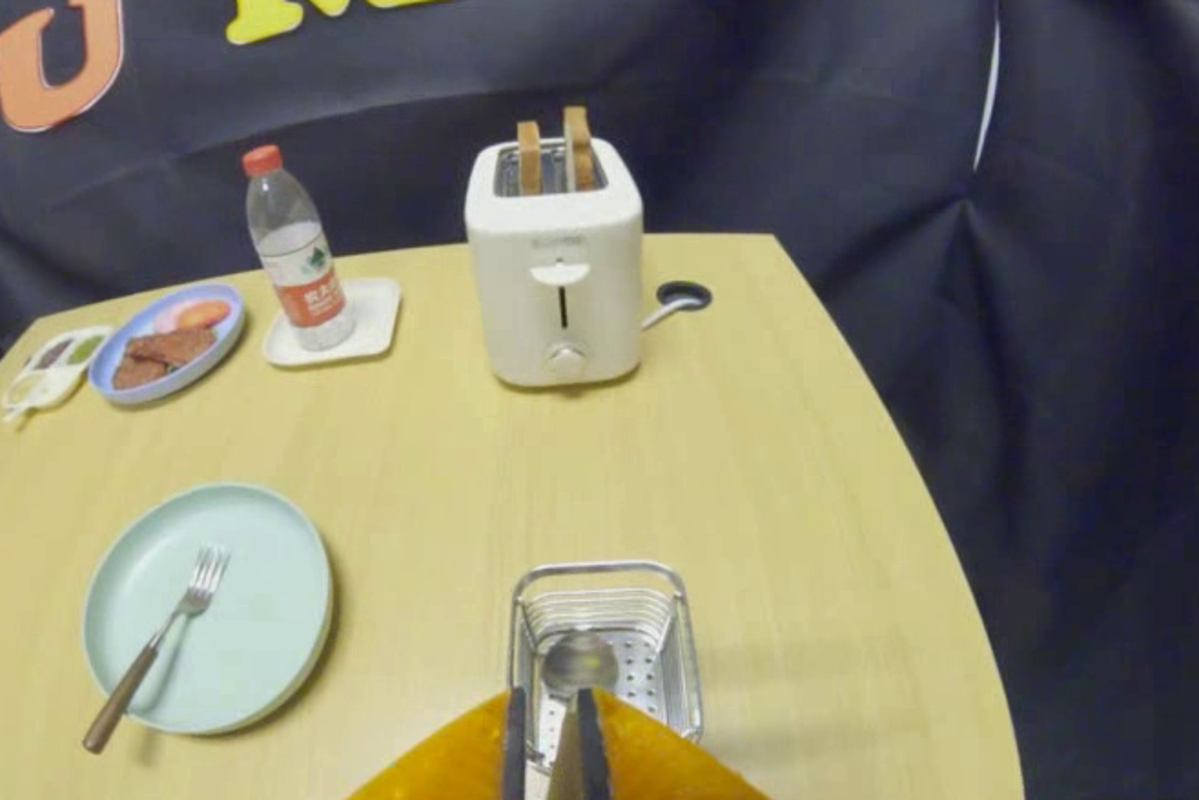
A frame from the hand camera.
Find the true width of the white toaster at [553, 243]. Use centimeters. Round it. roughly 11 cm
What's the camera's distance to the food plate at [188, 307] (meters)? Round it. Maybe 0.59 m.
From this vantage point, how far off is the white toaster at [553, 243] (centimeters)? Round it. 36 cm.
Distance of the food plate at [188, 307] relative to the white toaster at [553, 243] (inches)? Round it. Approximately 20 in.
